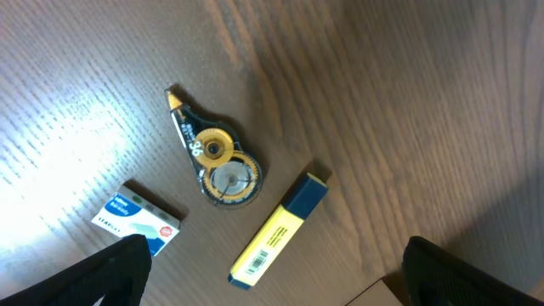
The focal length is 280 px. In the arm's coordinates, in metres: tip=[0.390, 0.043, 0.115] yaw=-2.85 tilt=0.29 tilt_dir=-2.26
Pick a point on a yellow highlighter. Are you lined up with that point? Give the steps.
Yellow highlighter: pixel (286, 220)
Spot straight below the gripper: (235, 155)
Offset right in the image: about 0.038 m
Offset up in the image: about -0.056 m
Image right, in the arm's axes = (cos(yaw), sin(yaw)) = (cos(-2.85), sin(-2.85)) = (-0.958, -0.287)
Image up, in the arm's axes = (-sin(yaw), cos(yaw)) = (0.287, -0.958)
Move = offset right * image right + offset up * image up = 0.038 * (-0.958, -0.287) + (-0.056) * (0.287, -0.958) = (-0.052, 0.043) m
Goal = tip + move = (0.390, 0.043) + (-0.052, 0.043) = (0.338, 0.086) m
Distance to move = sqrt((-0.052)^2 + 0.043^2) = 0.067 m
Lined up (within 0.02 m)? 0.067 >= 0.02, so no
